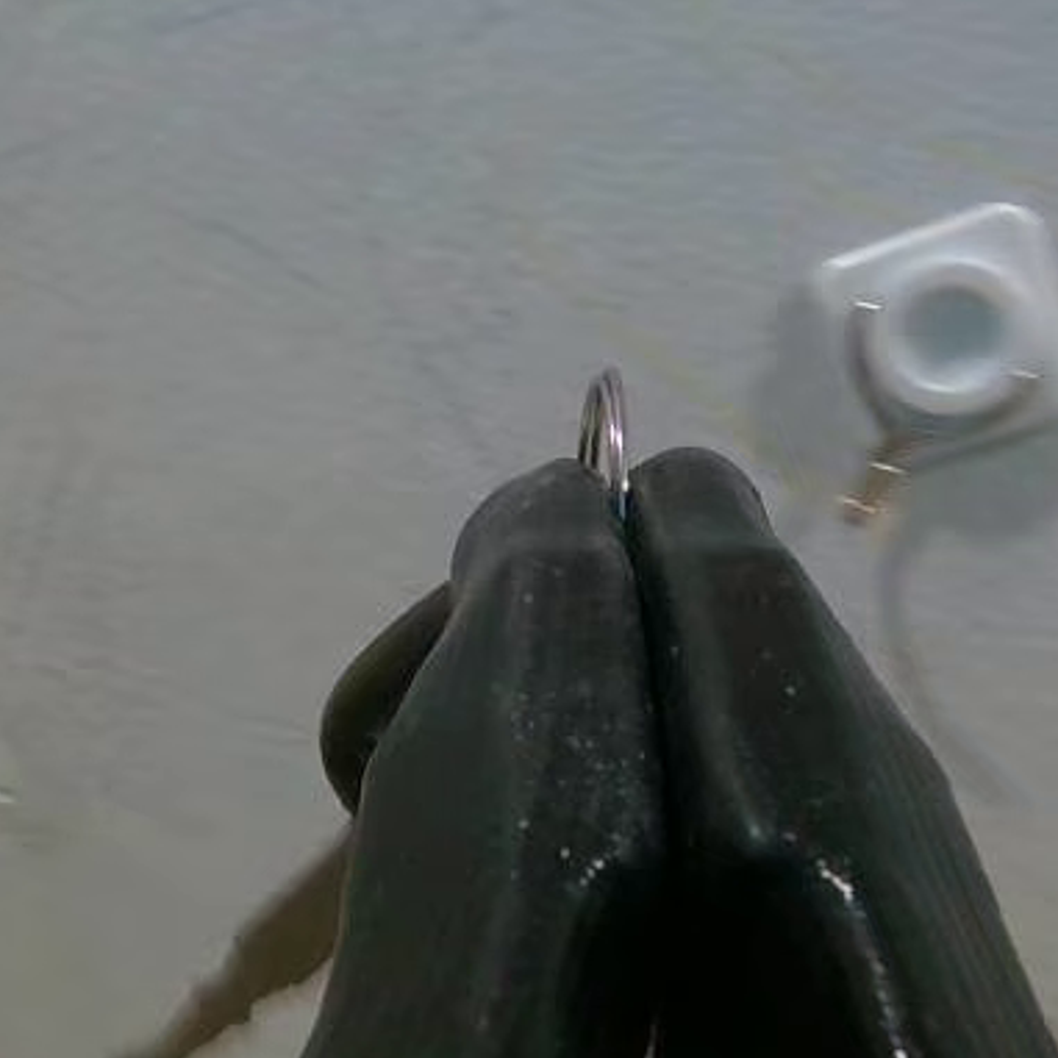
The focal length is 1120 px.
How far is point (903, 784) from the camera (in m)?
0.06
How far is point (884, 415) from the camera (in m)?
0.22
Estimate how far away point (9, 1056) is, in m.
0.30
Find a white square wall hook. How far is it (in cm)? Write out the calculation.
Pixel: (951, 320)
Edges: (901, 235), (972, 449)
Apparent size = √((972 − 901)² + (449 − 235)²) = 225 px
Real size ≈ 4.3 cm
Distance from the camera = focal length × real size ÷ apparent size = 1120 × 4.3 ÷ 225 = 21.4 cm
